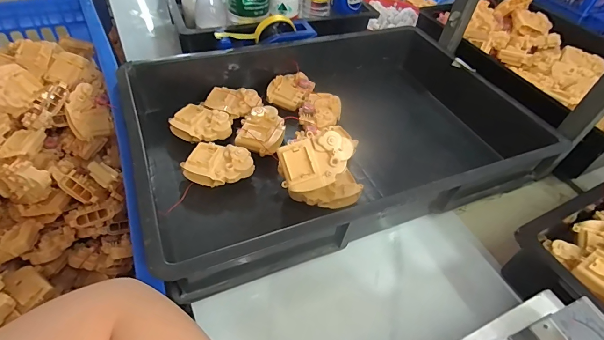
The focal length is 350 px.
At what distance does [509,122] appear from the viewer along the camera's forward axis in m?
0.74

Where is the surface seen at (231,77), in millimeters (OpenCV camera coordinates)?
(-139, -181, 686)

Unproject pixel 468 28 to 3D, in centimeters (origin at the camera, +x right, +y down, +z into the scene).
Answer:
(35.8, -30.2, 74.5)

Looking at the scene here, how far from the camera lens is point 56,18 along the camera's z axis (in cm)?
75.6

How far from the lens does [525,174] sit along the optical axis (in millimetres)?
572

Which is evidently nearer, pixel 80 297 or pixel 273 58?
pixel 80 297

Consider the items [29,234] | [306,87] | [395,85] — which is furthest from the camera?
[395,85]

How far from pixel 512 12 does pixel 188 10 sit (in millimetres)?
754

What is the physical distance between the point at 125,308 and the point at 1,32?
777 millimetres

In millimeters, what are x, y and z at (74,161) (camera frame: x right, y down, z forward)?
(-399, -15, 609)

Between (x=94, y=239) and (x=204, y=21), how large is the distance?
46.0cm

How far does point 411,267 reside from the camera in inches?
18.60

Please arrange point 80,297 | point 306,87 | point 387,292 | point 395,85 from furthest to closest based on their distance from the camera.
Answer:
1. point 395,85
2. point 306,87
3. point 387,292
4. point 80,297

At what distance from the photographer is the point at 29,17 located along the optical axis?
2.382 ft

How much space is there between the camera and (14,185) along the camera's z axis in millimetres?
539

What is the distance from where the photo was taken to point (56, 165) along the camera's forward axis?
572 millimetres

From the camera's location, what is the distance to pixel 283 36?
0.68m

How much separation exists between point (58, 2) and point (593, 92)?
98.1cm

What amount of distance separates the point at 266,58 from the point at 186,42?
16.2 centimetres

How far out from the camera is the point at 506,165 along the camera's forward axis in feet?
1.61

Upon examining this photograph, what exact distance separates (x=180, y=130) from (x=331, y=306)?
359mm

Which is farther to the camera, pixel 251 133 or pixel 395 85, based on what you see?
pixel 395 85

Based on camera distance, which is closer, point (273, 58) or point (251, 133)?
point (251, 133)
